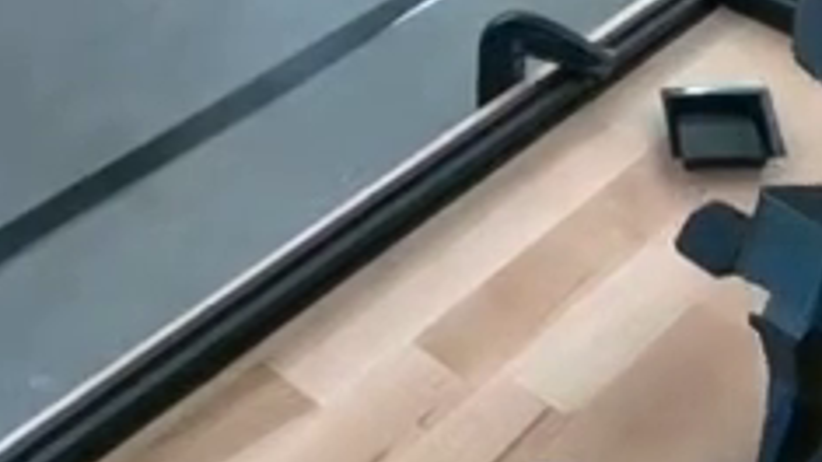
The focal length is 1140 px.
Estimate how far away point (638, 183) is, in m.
0.616
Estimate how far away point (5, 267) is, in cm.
178.8
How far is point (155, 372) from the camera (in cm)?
50.8
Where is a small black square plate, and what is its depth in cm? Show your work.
Position in the image: (725, 138)
Opposite edges: (668, 130), (776, 124)
Size in the image = sqrt((776 - 668)**2 + (130 - 124)**2) = 108 px
Actual size ~ 6.1 cm
Distance from the camera = focal length * actual size / size in the image = 1140 * 6.1 / 108 = 64.4 cm
